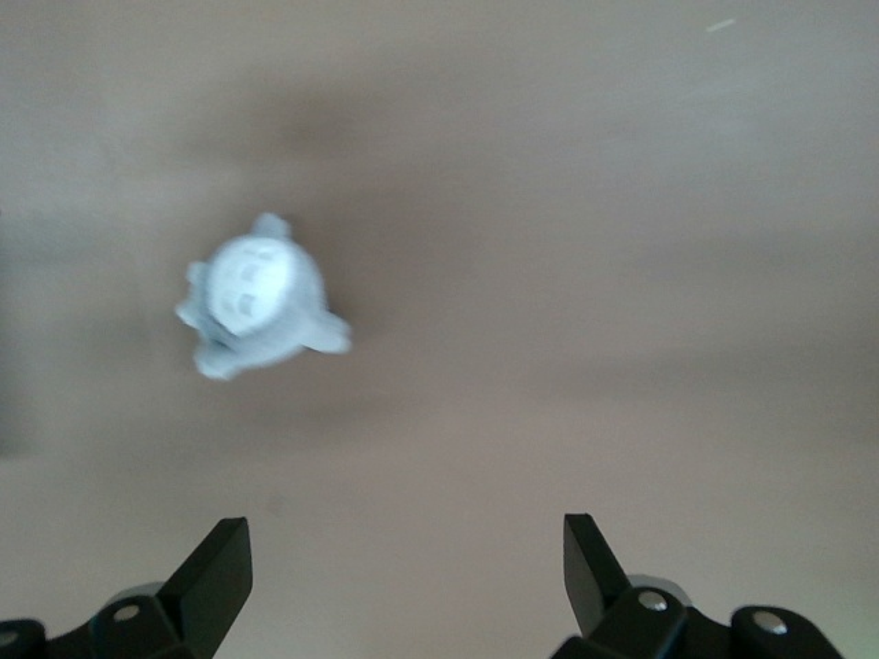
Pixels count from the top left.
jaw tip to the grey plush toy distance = 19.0 centimeters
